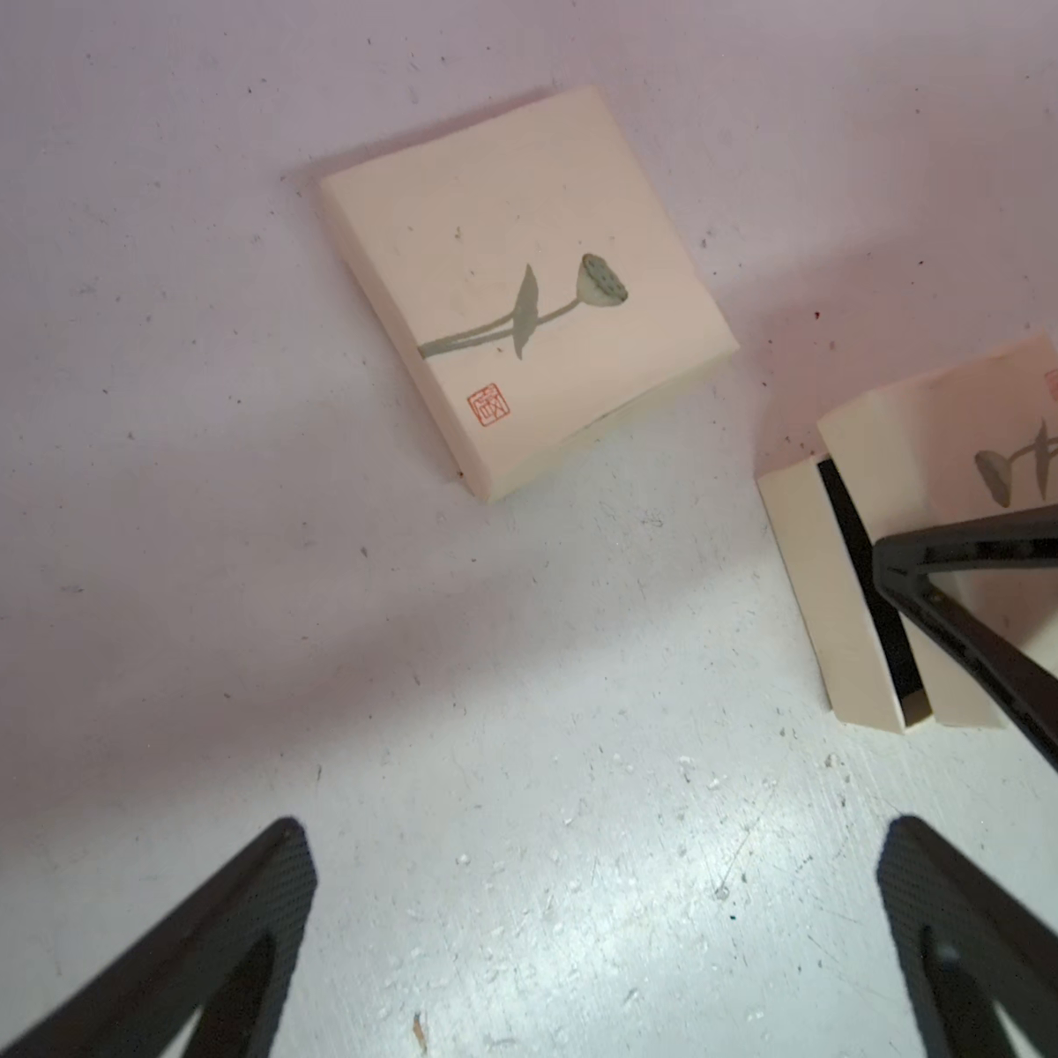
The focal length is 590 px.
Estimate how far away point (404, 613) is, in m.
0.175
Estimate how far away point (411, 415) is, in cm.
18.4
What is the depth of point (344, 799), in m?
0.164
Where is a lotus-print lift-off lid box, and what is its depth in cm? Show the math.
Location: (511, 248)
Edge pixels: (450, 134), (608, 425)
Apparent span = √((608 - 450)² + (425 - 134)²) = 331 px
Actual span ≈ 8.7 cm
Distance = focal length × actual span / apparent span = 590 × 8.7 / 331 = 15.5 cm
